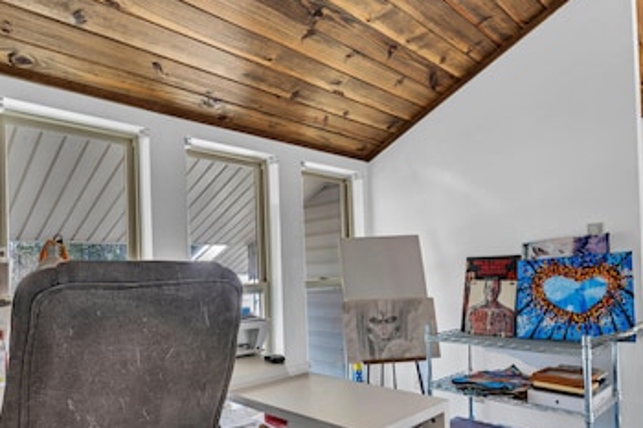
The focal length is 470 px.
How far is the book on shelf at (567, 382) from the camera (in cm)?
214.3
